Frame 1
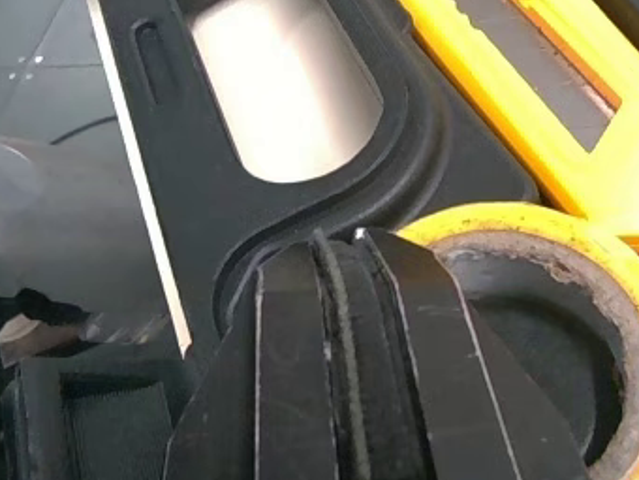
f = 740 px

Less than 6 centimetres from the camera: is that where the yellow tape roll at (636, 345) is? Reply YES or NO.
NO
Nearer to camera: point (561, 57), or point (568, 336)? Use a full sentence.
Comparing how far point (561, 57) and point (568, 336) are from the camera, the nearer is point (568, 336).
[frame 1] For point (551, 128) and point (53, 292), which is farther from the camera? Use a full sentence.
Between point (53, 292) and point (551, 128), the one that lies farther from the camera is point (53, 292).
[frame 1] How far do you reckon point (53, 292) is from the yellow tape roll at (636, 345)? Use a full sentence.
The direct distance between point (53, 292) and the yellow tape roll at (636, 345) works out to 34.7 centimetres.
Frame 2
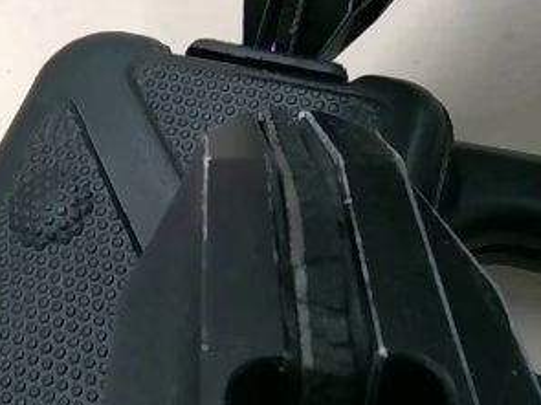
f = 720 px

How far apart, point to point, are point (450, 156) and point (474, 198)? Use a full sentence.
The segment joining point (450, 156) and point (474, 198) has a length of 0.8 centimetres.
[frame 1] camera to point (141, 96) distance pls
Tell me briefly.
Along the camera's viewing axis, point (141, 96) is 13.1 centimetres out.
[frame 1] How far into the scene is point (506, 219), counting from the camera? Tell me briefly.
The depth at point (506, 219) is 9.6 centimetres.
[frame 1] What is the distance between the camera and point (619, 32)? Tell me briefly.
The image puts point (619, 32) at a depth of 11.2 centimetres.
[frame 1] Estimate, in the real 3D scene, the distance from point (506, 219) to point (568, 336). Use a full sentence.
Measured point to point, point (506, 219) and point (568, 336) are 1.6 centimetres apart.
